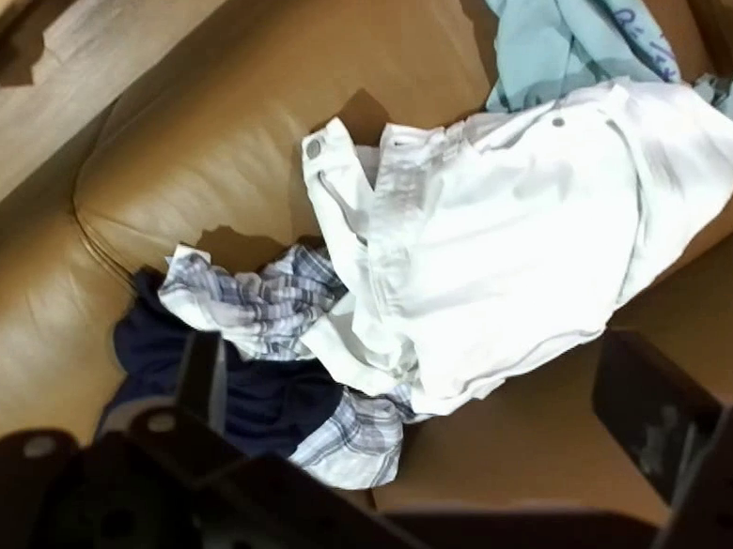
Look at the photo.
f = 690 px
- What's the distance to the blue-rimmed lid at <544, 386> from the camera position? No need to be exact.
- This image doesn't seem to have a blue-rimmed lid in it.
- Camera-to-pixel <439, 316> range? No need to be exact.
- 0.61 m from the camera.
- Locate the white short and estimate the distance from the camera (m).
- <516, 223>, 0.60 m
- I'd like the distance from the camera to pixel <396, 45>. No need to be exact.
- Roughly 0.60 m.
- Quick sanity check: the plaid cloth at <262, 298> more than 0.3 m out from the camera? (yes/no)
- yes
